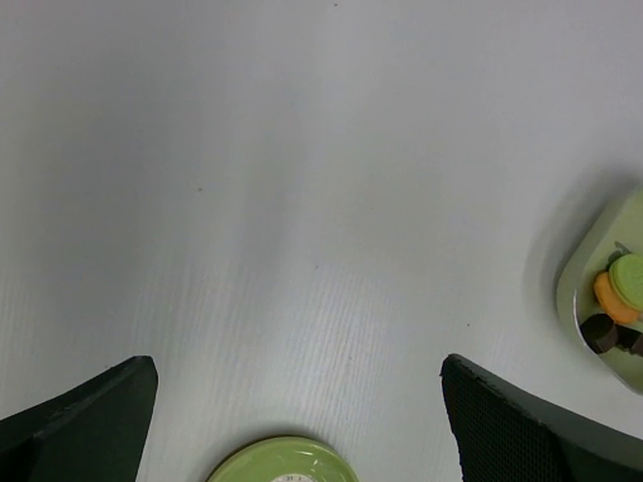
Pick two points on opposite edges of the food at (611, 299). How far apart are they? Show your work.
Real size ≈ 4.0 cm
Opposite edges: (596, 279), (629, 322)
Size in the image = √((629 - 596)² + (322 - 279)²) = 54 px
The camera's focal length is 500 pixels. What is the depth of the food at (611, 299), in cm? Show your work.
Distance = focal length × real size / size in the image = 500 × 4.0 / 54 = 37.0 cm
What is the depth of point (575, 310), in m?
0.340
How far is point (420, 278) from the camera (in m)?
0.339
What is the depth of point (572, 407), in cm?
39.4
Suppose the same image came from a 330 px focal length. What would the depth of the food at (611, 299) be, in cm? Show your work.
Distance = focal length × real size / size in the image = 330 × 4.0 / 54 = 24.4 cm
